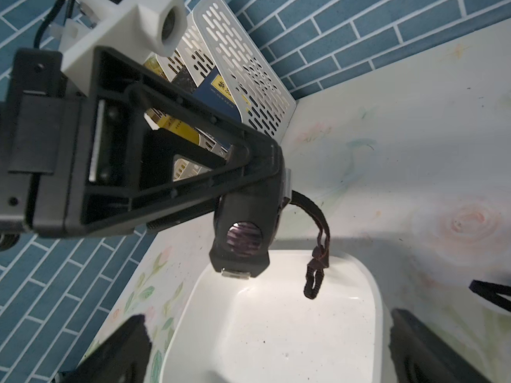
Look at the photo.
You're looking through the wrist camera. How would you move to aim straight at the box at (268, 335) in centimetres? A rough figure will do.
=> 1 to the right / 21 down
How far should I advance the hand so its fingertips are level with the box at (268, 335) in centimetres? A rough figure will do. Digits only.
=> 13
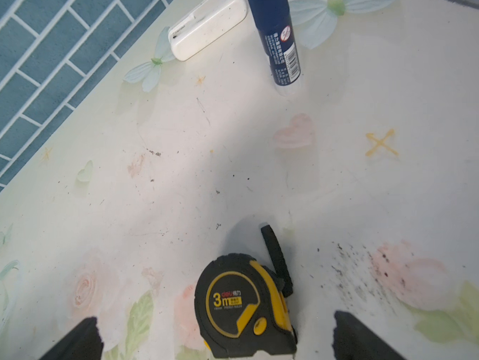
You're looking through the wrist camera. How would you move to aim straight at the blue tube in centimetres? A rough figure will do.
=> 5 to the right / 11 up
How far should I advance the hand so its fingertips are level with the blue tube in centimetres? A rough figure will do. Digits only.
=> 15
